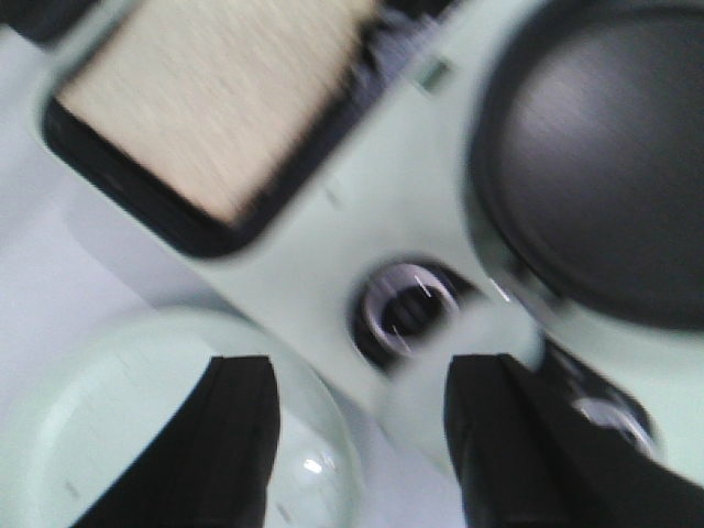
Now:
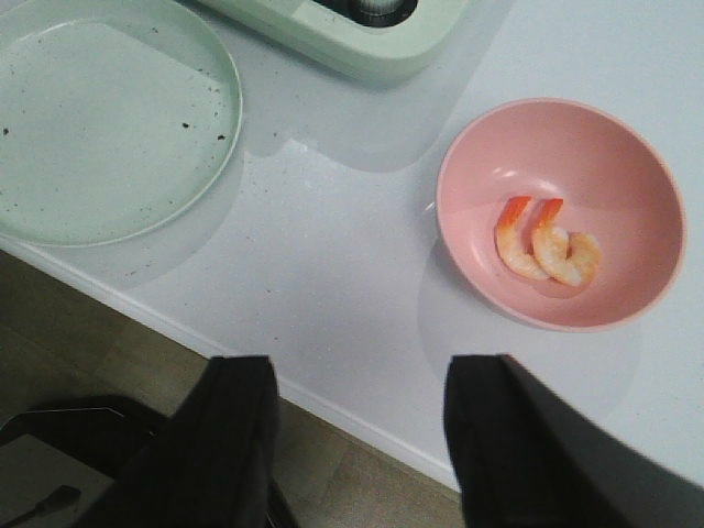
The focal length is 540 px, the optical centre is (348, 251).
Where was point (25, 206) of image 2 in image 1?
out of view
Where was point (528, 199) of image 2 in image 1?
out of view
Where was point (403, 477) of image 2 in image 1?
out of view
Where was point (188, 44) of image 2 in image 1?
[301, 389]
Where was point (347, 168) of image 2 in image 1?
out of view
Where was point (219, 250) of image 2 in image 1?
out of view
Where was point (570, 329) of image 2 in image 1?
out of view
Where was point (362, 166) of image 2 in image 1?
out of view
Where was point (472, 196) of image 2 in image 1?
out of view
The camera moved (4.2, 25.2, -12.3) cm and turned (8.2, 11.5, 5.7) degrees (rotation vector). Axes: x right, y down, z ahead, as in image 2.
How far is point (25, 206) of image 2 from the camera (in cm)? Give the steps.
Same point in image 1: out of view, so can't triangulate
Estimated depth ~ 33.2 cm
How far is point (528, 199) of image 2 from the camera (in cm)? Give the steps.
Same point in image 1: out of view, so can't triangulate
Estimated depth ~ 34.2 cm
